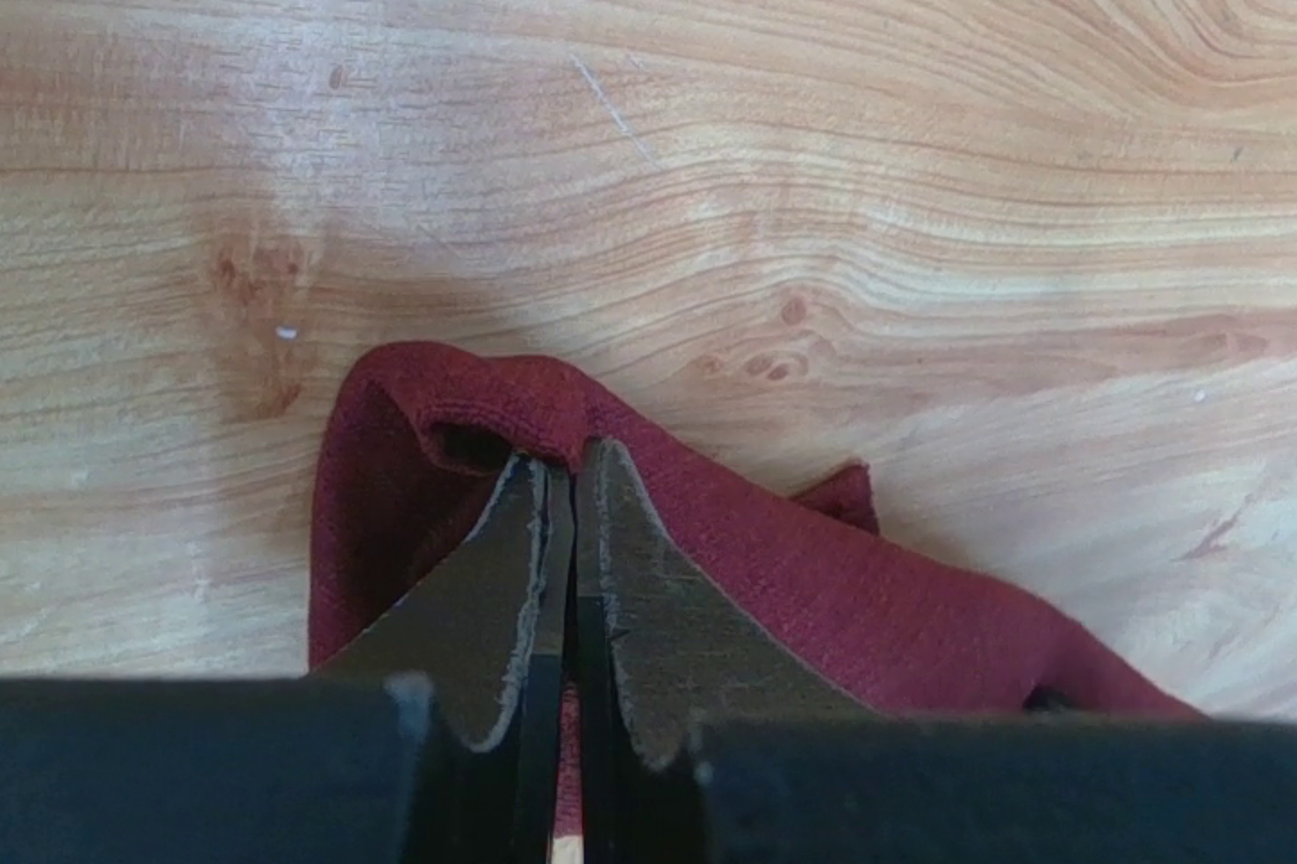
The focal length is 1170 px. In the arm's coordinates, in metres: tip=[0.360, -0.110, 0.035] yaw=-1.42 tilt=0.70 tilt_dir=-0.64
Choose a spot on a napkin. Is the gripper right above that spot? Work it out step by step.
Napkin: pixel (873, 593)
Spot straight below the gripper: (504, 407)
Gap right in the image ≈ 0.072 m
Gap up in the image ≈ -0.056 m
Image right, in the arm's axes = (cos(yaw), sin(yaw)) = (cos(-1.42), sin(-1.42)) = (0.150, -0.989)
Image up, in the arm's axes = (-sin(yaw), cos(yaw)) = (0.989, 0.150)
Move = gap right × image right + gap up × image up = 0.072 × (0.150, -0.989) + (-0.056) × (0.989, 0.150) = (-0.045, -0.080) m
Goal = tip + move = (0.360, -0.110) + (-0.045, -0.080) = (0.315, -0.190) m
Distance to move = √((-0.045)² + (-0.080)²) = 0.092 m
Lined up (within 0.02 m)? 0.092 ≥ 0.02, so no
